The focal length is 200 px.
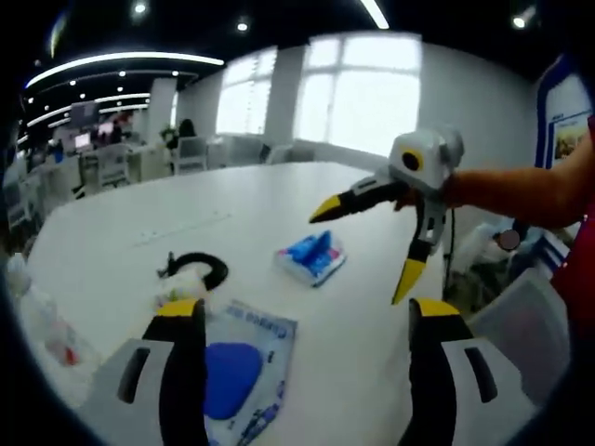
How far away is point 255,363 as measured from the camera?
176mm

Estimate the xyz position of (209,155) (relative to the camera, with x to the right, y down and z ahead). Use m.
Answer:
(-1.404, -0.911, 2.549)

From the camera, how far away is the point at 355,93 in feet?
7.052

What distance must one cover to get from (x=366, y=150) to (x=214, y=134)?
139.41 inches

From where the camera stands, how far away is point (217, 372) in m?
0.151

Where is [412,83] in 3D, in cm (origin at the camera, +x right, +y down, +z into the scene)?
(126.3, -159.5, 167.6)

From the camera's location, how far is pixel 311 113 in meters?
2.604

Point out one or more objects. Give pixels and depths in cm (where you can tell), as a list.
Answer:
- blue plastic packet [311, 256]: 37.8 cm
- black cable coil [199, 269]
- white table [252, 200]: 68.2 cm

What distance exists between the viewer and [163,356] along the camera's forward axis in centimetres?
14.9

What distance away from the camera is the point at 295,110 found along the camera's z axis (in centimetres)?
269.3

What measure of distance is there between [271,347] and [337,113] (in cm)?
273.4

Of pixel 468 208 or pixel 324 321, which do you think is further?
pixel 468 208

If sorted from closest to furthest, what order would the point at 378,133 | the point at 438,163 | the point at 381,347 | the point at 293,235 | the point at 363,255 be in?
the point at 438,163 → the point at 381,347 → the point at 363,255 → the point at 293,235 → the point at 378,133

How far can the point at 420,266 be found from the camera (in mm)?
170

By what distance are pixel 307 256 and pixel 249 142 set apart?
2.410 meters

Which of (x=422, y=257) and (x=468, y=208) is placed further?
(x=468, y=208)

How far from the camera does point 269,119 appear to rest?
302.5 centimetres

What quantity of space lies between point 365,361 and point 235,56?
4.998 meters
